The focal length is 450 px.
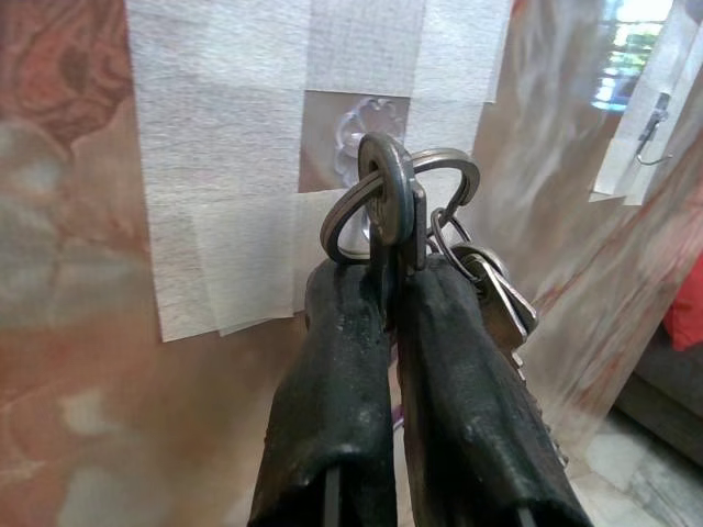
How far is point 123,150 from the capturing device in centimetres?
8.3

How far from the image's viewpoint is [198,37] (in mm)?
82

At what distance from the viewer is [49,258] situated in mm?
83

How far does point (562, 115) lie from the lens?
176 millimetres

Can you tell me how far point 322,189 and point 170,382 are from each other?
0.063 m

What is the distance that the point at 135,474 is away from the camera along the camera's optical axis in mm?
121

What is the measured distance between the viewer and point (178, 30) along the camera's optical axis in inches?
3.11

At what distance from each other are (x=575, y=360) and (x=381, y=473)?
1.239ft

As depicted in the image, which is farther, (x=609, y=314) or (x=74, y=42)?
(x=609, y=314)

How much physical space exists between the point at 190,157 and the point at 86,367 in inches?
2.05

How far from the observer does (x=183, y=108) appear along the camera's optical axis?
3.38 inches

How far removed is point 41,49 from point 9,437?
0.079 m

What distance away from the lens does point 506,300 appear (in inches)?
4.30

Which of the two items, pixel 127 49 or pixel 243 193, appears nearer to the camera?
pixel 127 49

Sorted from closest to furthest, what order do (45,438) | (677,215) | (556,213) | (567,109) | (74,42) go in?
1. (74,42)
2. (45,438)
3. (567,109)
4. (556,213)
5. (677,215)

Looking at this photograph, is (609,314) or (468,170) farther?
(609,314)

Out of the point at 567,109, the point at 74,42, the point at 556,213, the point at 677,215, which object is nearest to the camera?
the point at 74,42

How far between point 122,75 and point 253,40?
1.02 inches

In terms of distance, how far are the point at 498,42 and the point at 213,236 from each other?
101 millimetres

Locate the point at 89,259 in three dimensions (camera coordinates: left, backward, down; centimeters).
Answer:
(5.2, -8.8, -0.1)

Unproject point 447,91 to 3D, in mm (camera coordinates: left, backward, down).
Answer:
(-27, -128, -50)

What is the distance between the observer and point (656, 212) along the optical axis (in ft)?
1.081

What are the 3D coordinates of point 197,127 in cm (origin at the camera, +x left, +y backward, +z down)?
(3.1, -8.9, -2.7)
